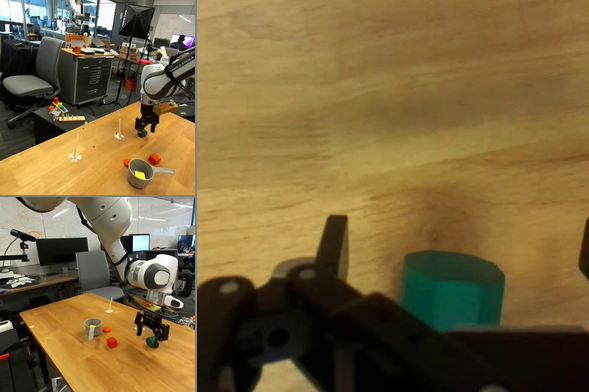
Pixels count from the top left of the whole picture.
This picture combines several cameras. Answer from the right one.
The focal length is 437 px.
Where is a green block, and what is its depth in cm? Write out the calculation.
Pixel: (457, 296)
Edge pixels: (400, 286), (503, 297)
Size in pixels = √((503 − 400)² + (297 − 286)²) = 104 px
True size ≈ 3.7 cm
Depth = focal length × true size ÷ size in pixels = 437 × 3.7 ÷ 104 = 15.5 cm
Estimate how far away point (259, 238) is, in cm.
18.6
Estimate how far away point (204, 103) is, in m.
0.181
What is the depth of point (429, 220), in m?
0.186
